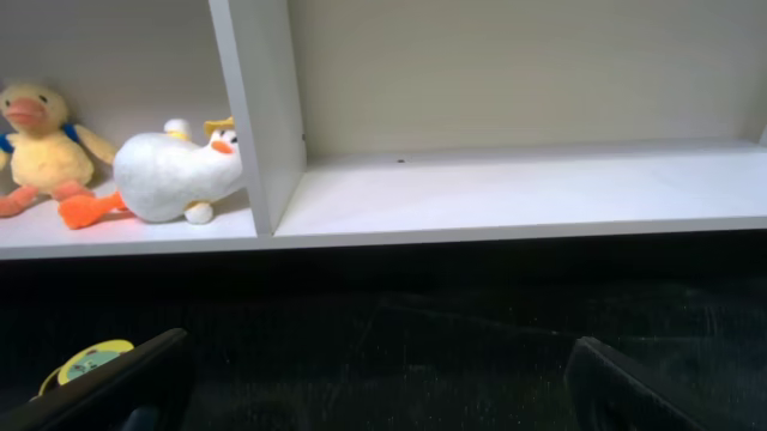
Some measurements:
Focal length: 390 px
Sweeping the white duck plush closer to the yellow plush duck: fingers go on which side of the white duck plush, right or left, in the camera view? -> right
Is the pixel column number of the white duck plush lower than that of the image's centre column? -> yes
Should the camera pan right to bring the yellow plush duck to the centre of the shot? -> no
